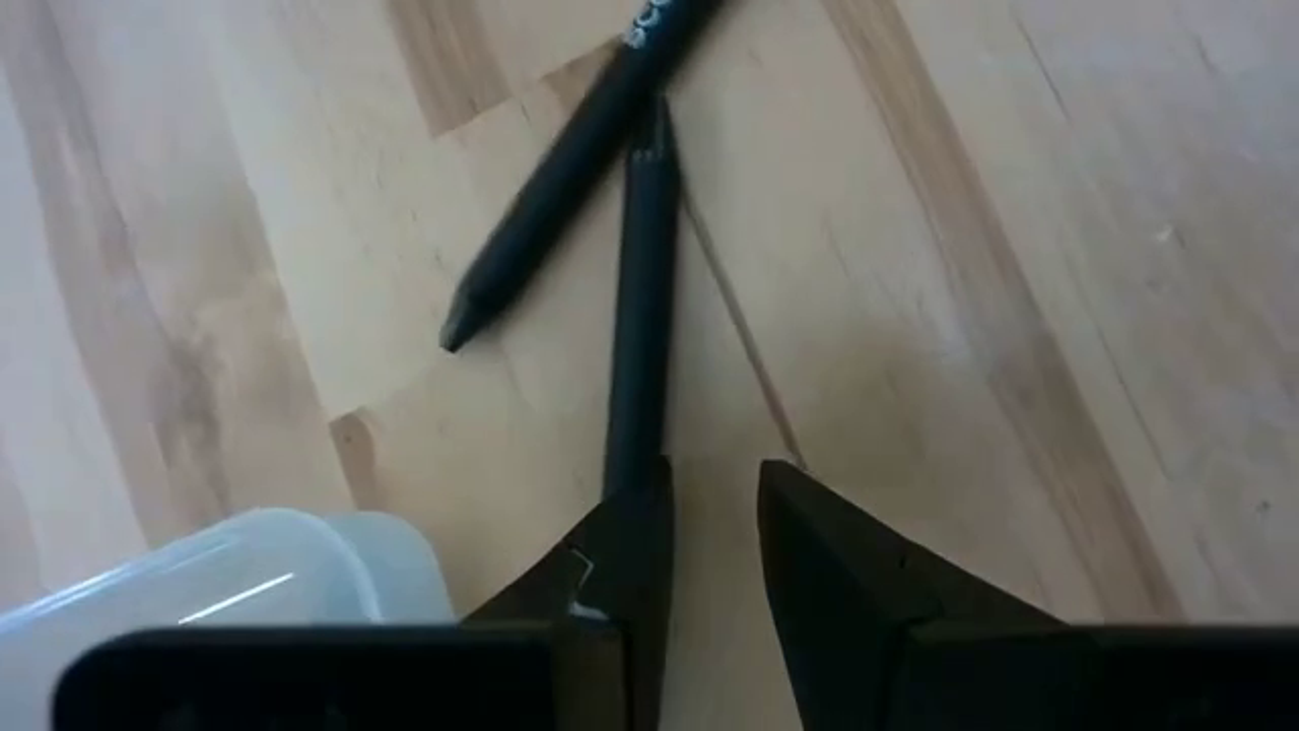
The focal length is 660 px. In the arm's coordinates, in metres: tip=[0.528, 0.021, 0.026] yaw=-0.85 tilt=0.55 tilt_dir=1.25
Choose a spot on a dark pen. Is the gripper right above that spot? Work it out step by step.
Dark pen: at (640, 305)
Spot straight below the gripper: (722, 485)
Gap right in the picture ≈ -0.012 m
Gap up in the picture ≈ 0.030 m
Picture right, in the arm's axes = (cos(yaw), sin(yaw)) = (cos(-0.85), sin(-0.85)) = (0.660, -0.751)
Picture up, in the arm's axes = (-sin(yaw), cos(yaw)) = (0.751, 0.660)
Move = gap right × picture right + gap up × picture up = -0.012 × (0.660, -0.751) + 0.030 × (0.751, 0.660) = (0.015, 0.029) m
Goal = tip + move = (0.528, 0.021) + (0.015, 0.029) = (0.543, 0.050) m
Length of the move = √(0.015² + 0.029²) = 0.033 m
Lined up (within 0.02 m)? 0.033 ≥ 0.02, so no
